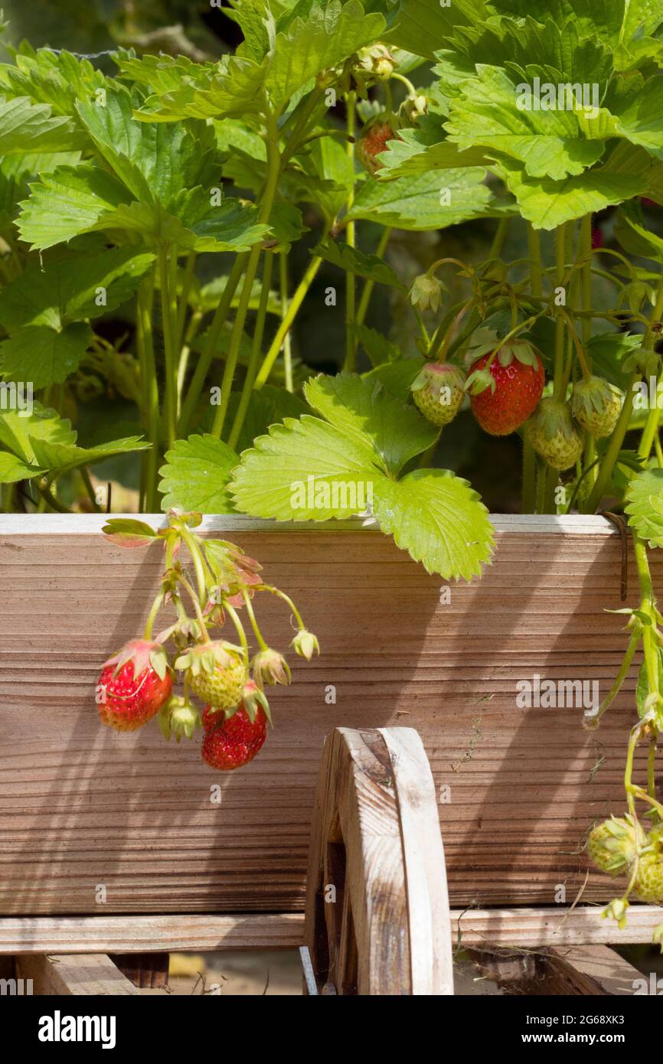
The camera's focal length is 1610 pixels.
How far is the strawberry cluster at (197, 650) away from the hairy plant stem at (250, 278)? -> 18.5 cm
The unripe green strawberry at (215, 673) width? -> 2.1 cm
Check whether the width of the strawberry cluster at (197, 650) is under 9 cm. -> yes
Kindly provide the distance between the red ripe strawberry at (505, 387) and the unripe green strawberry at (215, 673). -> 15.8 cm
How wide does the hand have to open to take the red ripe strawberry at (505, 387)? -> 2.6 cm
